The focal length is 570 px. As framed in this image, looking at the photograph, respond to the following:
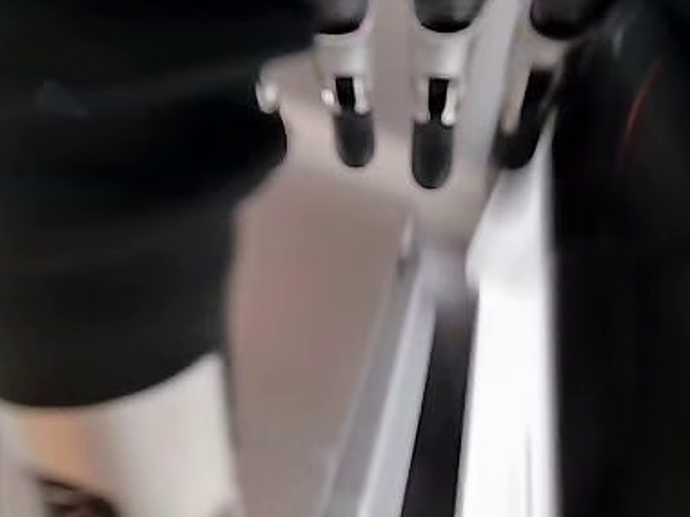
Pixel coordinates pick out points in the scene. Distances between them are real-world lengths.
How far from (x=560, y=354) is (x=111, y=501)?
91 millimetres

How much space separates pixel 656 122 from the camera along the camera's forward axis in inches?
4.95

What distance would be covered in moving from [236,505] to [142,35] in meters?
0.081

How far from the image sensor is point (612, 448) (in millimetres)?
102

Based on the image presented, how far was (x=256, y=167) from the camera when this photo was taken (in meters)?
0.068

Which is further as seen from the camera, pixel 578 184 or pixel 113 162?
pixel 578 184

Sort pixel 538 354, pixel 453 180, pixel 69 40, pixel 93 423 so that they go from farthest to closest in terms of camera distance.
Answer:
1. pixel 453 180
2. pixel 538 354
3. pixel 93 423
4. pixel 69 40

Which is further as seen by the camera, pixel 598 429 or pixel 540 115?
pixel 540 115

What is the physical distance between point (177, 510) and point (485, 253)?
0.105 m

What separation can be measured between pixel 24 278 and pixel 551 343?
0.328 ft

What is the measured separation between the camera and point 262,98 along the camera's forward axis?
6.9 cm

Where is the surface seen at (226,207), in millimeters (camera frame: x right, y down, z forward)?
(-14, -6, 70)

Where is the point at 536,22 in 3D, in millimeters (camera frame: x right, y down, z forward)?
(34, -42, 105)

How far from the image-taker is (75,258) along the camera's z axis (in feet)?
0.220

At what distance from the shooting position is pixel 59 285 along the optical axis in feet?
0.229

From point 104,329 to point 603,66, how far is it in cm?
12.4

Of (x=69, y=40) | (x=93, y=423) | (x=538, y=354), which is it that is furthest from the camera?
(x=538, y=354)

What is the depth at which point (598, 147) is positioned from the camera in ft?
0.435

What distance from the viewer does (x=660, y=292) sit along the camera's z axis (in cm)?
11.7

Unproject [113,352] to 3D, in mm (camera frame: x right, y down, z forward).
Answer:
(-30, 13, 76)

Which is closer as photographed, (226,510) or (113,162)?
(113,162)

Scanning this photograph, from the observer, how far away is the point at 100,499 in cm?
8.7

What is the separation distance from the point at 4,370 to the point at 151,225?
31mm
